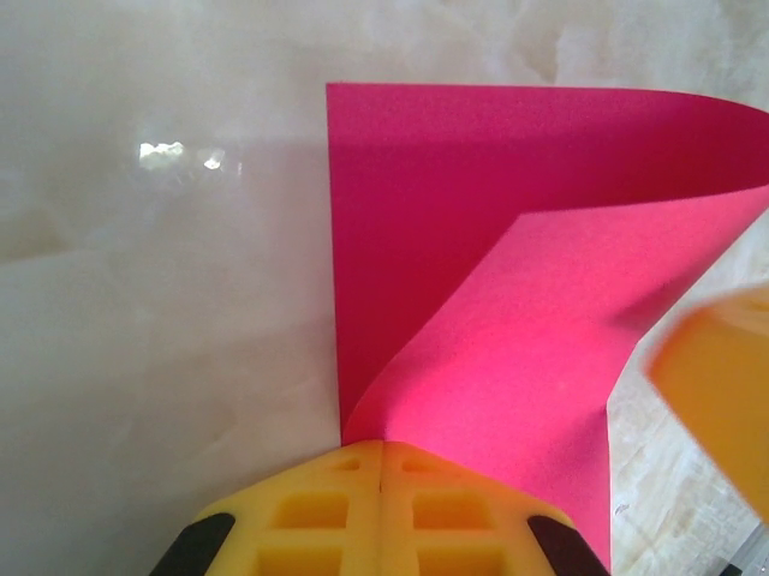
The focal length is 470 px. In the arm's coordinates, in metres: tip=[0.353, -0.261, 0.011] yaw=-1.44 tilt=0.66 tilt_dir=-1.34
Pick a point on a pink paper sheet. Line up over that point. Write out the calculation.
Pink paper sheet: at (522, 227)
Where the gripper would land: (379, 463)
Gap right in the image ~ 0.034 m
Gap up in the image ~ 0.043 m
Image right, in the arm's axes = (cos(yaw), sin(yaw)) = (cos(-1.44), sin(-1.44)) = (0.130, -0.991)
Image up, in the arm's axes = (-sin(yaw), cos(yaw)) = (0.991, 0.130)
Move = gap right * image right + gap up * image up = 0.034 * (0.130, -0.991) + 0.043 * (0.991, 0.130) = (0.047, -0.028) m
Goal = tip + move = (0.353, -0.261) + (0.047, -0.028) = (0.400, -0.289) m
Length of the move = sqrt(0.047**2 + (-0.028)**2) = 0.055 m
Already lined up (within 0.02 m)? 0.055 >= 0.02, so no
